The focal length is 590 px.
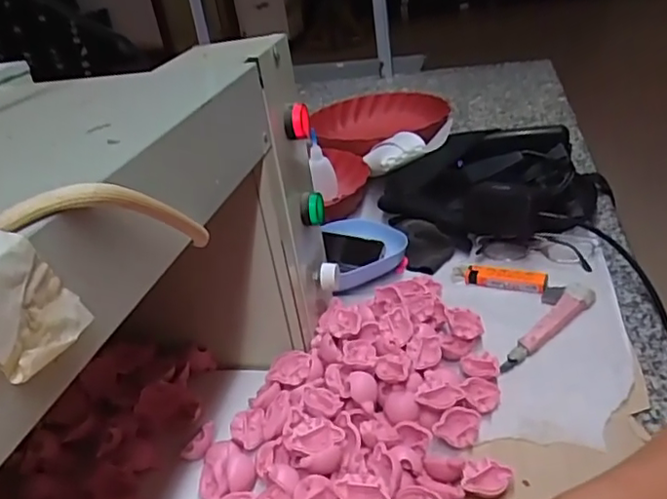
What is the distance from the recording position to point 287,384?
0.479 meters

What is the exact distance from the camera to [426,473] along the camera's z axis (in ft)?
1.355

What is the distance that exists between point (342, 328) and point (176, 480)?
17.3 centimetres

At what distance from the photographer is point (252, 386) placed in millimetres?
534

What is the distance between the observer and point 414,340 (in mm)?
501

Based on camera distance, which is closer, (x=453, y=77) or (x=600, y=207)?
(x=600, y=207)

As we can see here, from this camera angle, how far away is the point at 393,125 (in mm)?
1112

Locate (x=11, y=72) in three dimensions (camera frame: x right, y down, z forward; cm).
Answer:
(-32.3, -17.7, 59.3)

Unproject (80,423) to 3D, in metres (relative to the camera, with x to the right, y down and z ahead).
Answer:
(-0.198, 0.136, 0.464)

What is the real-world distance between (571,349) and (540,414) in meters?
0.083

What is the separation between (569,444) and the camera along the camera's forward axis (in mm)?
429

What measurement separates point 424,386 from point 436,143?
0.437 meters

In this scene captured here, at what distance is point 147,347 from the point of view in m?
0.513

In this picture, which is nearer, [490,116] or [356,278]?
[356,278]

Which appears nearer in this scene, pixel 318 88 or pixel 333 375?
pixel 333 375

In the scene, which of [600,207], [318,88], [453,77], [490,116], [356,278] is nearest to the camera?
[356,278]

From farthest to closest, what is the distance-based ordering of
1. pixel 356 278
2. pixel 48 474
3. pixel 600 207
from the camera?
pixel 600 207 → pixel 356 278 → pixel 48 474

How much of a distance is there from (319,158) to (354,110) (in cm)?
32.1

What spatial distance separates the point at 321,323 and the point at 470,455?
0.583 feet

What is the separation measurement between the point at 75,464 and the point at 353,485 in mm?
219

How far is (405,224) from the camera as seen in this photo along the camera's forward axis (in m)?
0.711

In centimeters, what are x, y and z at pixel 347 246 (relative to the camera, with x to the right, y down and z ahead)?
(1.7, -0.4, 71.1)

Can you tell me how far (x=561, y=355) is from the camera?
1.663 feet
